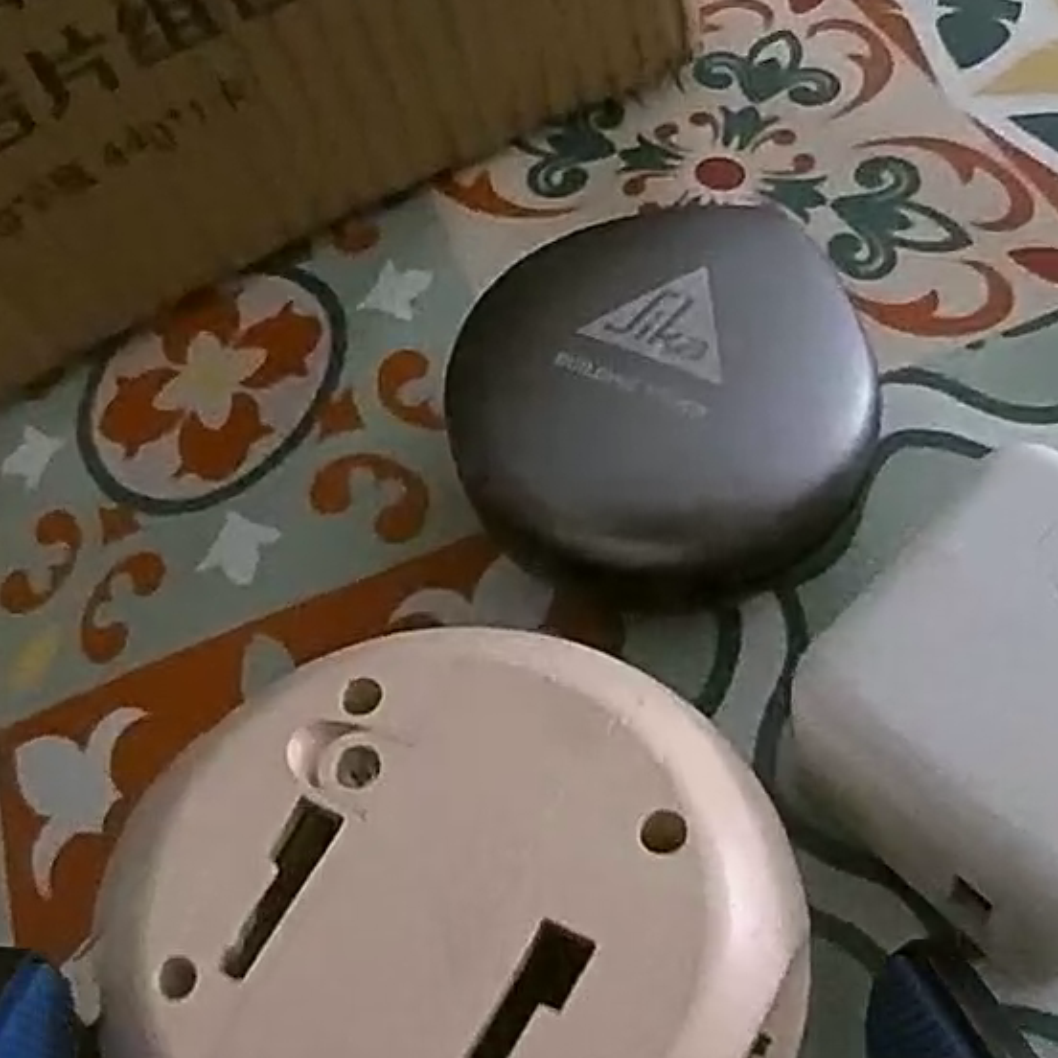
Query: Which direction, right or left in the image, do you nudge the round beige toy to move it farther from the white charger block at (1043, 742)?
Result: Left.
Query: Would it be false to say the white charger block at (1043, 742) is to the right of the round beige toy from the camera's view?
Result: No.
